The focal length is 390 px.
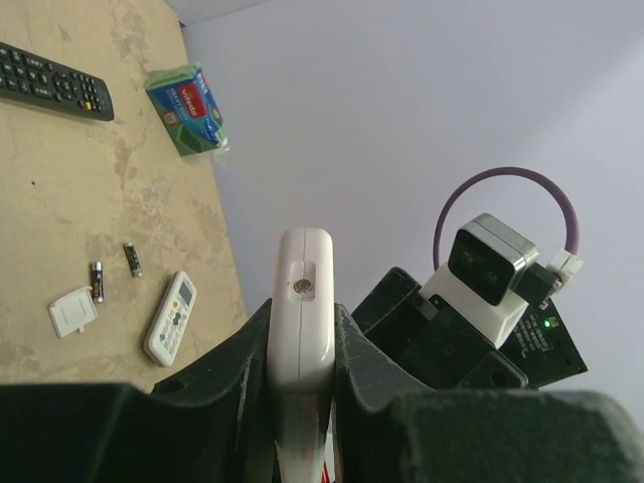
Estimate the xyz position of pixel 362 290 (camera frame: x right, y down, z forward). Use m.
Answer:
(0.070, 0.093, 0.805)

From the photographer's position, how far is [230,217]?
2.705 feet

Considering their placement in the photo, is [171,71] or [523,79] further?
[523,79]

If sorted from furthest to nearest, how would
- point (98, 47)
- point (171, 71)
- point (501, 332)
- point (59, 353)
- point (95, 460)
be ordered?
1. point (171, 71)
2. point (98, 47)
3. point (59, 353)
4. point (501, 332)
5. point (95, 460)

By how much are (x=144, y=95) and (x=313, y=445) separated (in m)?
0.605

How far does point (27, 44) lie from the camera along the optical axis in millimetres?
379

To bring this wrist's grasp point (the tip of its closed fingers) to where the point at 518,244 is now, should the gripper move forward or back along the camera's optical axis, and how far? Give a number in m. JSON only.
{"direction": "forward", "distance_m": 0.071}

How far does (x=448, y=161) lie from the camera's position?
763 millimetres

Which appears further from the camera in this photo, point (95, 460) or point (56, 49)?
point (56, 49)

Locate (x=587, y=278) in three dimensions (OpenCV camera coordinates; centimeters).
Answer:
(50.0, 6.5, 75.0)

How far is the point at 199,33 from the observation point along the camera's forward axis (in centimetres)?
80.3

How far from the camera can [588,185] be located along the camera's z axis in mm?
734

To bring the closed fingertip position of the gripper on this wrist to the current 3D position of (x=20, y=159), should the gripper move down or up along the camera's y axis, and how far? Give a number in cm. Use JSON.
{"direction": "up", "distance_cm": 10.0}

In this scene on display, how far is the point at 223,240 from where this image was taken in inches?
29.95

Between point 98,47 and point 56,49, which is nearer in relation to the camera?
point 56,49

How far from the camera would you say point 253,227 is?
0.821 m

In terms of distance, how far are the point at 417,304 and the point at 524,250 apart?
71 mm

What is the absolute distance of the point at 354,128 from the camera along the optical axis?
2.562 ft

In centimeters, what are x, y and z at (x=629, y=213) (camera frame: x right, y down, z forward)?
(56.7, -5.8, 73.0)

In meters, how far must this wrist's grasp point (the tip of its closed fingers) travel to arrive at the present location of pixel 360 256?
0.656

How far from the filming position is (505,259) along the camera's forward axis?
0.696 feet

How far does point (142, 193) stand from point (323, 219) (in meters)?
0.369

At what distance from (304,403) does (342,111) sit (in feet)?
2.469

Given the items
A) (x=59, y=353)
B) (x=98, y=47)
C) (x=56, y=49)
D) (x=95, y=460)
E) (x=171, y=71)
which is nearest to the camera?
(x=95, y=460)

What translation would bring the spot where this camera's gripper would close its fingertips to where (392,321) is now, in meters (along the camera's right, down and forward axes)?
(0.049, 0.024, 0.101)

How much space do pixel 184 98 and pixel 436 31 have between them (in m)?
0.491

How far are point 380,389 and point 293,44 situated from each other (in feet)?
2.735
